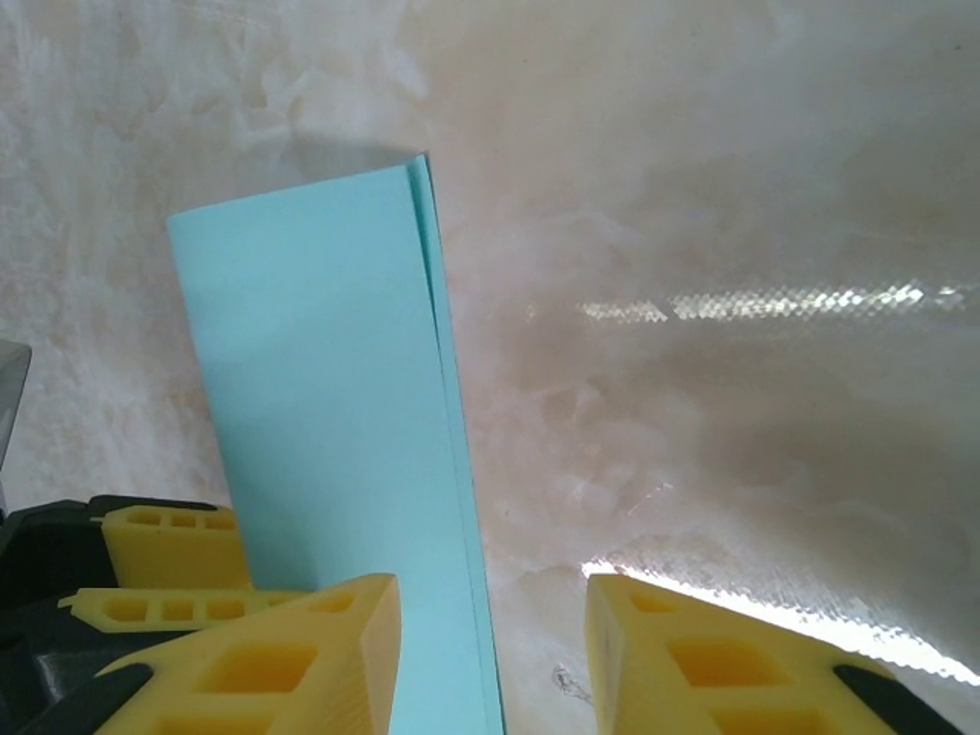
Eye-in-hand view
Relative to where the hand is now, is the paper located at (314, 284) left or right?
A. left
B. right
A

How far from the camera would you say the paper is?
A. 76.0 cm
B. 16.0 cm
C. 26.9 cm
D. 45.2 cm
B

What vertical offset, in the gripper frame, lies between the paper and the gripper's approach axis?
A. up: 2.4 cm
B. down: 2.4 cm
A

